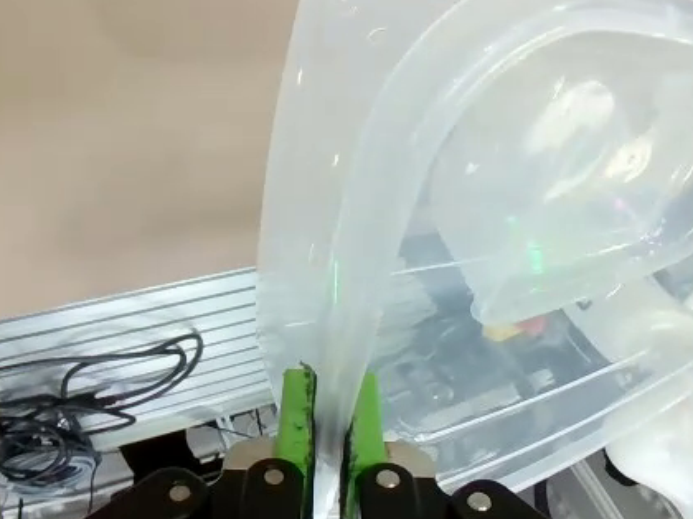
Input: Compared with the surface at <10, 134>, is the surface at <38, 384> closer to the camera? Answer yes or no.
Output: no
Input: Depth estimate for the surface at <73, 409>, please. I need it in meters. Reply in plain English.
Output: Maybe 0.613m.
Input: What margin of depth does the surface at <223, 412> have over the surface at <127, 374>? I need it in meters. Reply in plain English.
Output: Around 0.176m deeper.
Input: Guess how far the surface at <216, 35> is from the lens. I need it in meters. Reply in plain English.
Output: 0.263m or so.
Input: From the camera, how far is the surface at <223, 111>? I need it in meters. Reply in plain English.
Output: 0.297m.
